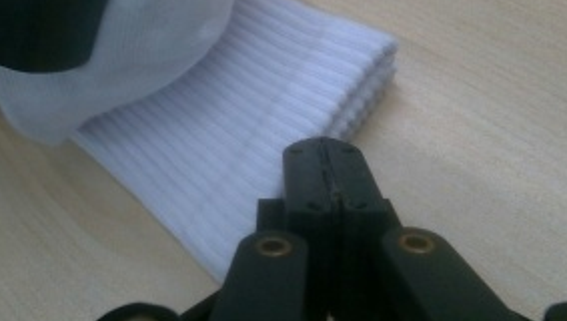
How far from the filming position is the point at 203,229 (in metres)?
0.101

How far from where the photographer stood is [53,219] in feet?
0.461

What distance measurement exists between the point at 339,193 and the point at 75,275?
99 millimetres

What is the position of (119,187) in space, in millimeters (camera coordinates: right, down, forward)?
(-52, 8, 137)

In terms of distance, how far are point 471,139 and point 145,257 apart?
0.098 m

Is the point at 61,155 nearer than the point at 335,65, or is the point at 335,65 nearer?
the point at 335,65

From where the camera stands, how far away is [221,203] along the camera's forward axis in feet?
0.328

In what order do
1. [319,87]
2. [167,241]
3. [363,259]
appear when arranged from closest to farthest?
[363,259] → [319,87] → [167,241]

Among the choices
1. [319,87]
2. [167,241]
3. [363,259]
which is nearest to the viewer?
[363,259]

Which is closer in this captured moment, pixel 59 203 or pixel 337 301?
pixel 337 301

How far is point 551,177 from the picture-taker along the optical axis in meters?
0.109

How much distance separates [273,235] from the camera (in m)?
0.071

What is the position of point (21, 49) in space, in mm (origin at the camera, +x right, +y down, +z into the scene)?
(-42, -18, 68)

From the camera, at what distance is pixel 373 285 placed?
7.4cm

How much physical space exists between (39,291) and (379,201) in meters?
0.116

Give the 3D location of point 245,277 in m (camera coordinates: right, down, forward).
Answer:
(-0.005, 0.016, 0.061)

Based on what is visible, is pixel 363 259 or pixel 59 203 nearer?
pixel 363 259

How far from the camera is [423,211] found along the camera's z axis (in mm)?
114

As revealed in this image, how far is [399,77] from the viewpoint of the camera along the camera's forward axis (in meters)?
0.123

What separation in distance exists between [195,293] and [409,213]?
62 mm

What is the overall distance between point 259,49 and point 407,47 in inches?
1.74

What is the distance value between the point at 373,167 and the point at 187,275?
0.060 metres

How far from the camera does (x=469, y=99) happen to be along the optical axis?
0.385 ft
